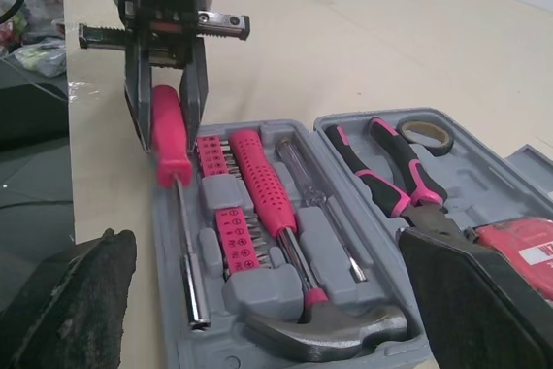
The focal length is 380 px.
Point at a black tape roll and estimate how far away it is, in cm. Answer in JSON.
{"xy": [435, 131], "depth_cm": 31.7}
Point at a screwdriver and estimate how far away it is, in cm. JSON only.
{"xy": [175, 168], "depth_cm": 21.8}
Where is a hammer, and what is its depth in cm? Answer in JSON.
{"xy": [327, 335], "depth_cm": 17.3}
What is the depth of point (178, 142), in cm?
22.0
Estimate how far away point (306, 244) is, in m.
0.215
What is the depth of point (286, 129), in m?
0.295
